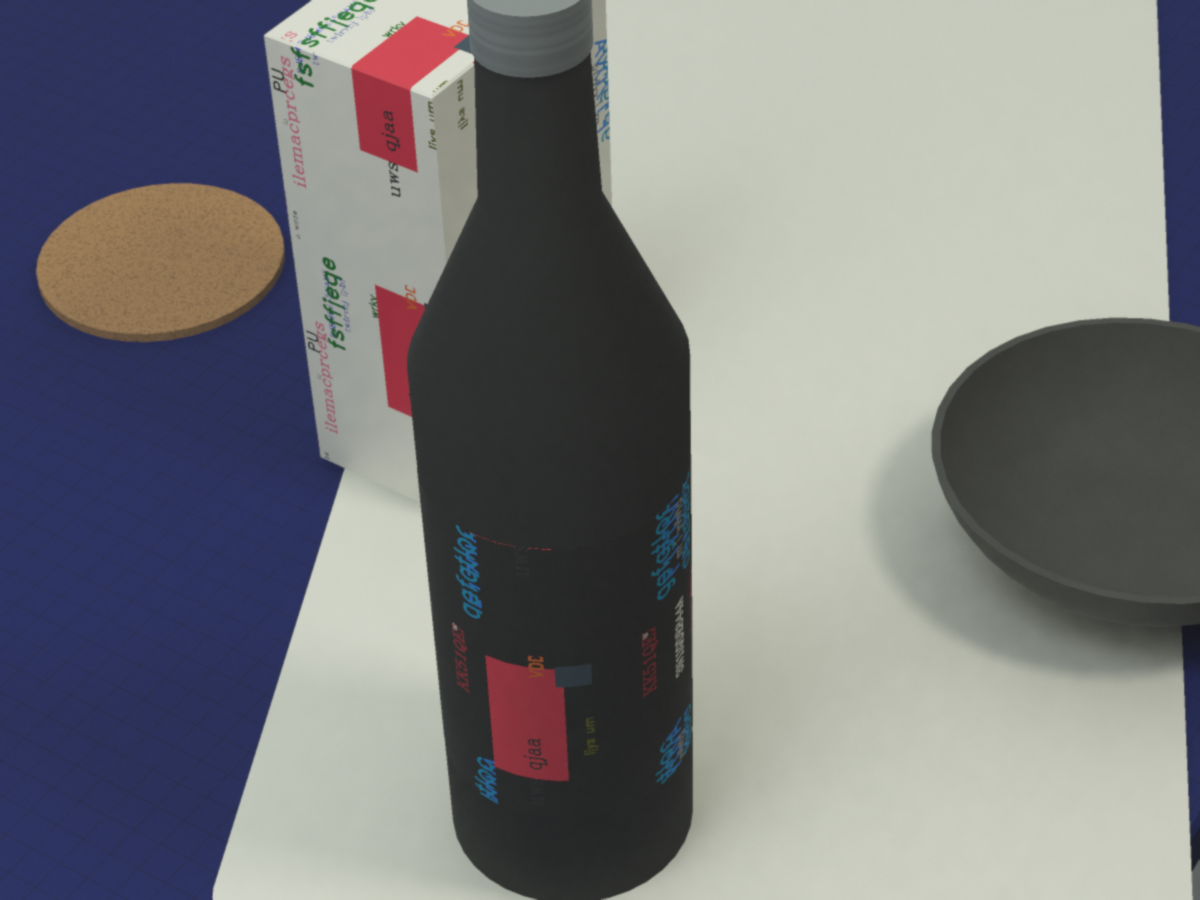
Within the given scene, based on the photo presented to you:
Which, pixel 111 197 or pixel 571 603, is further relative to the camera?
pixel 111 197

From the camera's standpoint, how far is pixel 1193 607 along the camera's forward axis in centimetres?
82.2

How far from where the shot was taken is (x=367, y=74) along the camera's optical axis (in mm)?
805

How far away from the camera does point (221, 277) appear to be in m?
1.023

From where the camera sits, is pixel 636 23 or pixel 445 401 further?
pixel 636 23

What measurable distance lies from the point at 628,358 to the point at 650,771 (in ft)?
0.502

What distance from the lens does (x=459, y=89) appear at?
2.643 feet

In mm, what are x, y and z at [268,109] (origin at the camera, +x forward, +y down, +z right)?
(1117, -147, -143)

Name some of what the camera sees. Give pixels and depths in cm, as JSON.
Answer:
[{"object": "coaster", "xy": [160, 262], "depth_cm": 103.1}]

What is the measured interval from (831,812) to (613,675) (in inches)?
4.79

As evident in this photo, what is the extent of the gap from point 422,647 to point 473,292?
0.783 ft

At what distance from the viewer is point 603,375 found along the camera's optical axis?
663mm

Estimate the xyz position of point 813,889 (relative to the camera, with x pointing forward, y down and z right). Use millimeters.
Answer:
(791, 134, 65)

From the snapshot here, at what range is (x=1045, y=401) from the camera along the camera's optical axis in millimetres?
926

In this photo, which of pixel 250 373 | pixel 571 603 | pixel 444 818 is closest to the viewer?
pixel 571 603

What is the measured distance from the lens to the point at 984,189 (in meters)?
1.056

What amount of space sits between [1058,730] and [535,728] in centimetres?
19.4

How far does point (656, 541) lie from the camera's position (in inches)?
27.73
